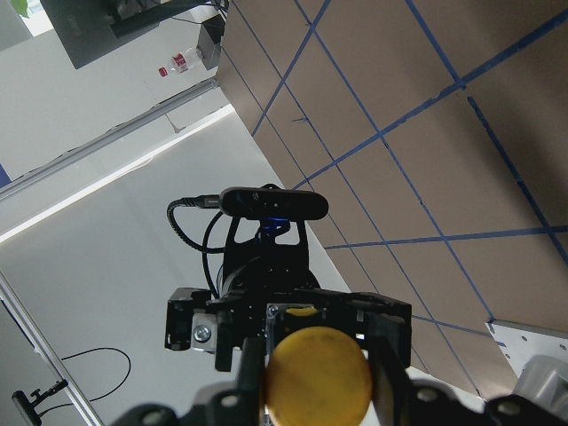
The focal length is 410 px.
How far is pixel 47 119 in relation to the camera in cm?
236.8

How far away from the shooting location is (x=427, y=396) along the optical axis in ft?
0.36

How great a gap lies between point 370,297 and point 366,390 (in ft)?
0.45

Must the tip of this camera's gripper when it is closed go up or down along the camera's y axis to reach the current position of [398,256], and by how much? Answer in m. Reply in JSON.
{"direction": "down", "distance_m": 0.048}

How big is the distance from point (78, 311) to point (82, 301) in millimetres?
57

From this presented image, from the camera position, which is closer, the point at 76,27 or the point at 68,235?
the point at 76,27

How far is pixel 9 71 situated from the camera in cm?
230.5

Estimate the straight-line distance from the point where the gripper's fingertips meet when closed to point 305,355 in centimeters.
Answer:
2.3

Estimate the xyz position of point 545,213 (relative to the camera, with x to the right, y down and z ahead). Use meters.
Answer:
(0.355, 0.000, 0.563)

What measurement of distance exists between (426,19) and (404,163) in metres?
0.28

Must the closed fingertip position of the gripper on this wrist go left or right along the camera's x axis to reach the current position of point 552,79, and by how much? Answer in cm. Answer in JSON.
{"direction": "right", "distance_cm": 28.2}

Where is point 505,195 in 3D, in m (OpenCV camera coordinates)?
(0.323, -0.026, 0.607)

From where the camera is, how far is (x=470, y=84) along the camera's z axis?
1.806 ft

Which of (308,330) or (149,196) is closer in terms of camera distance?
(308,330)

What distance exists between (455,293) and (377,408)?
0.82 m

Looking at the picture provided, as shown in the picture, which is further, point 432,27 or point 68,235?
point 68,235

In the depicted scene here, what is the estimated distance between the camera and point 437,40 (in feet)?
1.83

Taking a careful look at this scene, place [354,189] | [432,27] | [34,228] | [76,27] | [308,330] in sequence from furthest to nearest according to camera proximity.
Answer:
[34,228] > [76,27] > [354,189] > [432,27] > [308,330]

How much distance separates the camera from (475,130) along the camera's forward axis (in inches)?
23.18

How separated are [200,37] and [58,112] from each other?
4.768ft

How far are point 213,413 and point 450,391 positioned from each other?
0.213 feet

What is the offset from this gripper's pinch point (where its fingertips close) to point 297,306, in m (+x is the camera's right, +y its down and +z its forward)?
(-0.005, -0.004, 0.076)

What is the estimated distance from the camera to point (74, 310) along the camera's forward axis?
2.28 m

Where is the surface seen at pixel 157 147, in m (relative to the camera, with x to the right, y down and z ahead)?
(-0.765, -0.390, 2.461)

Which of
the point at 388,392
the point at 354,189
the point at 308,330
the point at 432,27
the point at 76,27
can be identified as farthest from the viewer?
the point at 76,27

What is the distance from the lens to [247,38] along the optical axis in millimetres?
1060

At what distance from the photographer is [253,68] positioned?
1.14 meters
